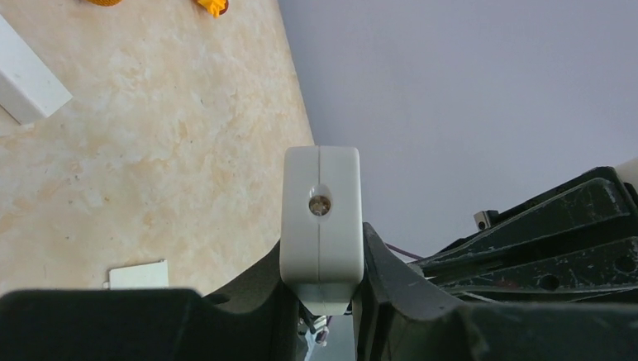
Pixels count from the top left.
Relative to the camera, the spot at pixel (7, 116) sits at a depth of 236 mm.
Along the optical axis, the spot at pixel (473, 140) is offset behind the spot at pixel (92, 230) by 499 mm.
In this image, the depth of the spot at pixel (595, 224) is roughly 170 mm.
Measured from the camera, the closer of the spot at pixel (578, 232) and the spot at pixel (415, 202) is the spot at pixel (578, 232).
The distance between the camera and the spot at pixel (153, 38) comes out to 376 mm.
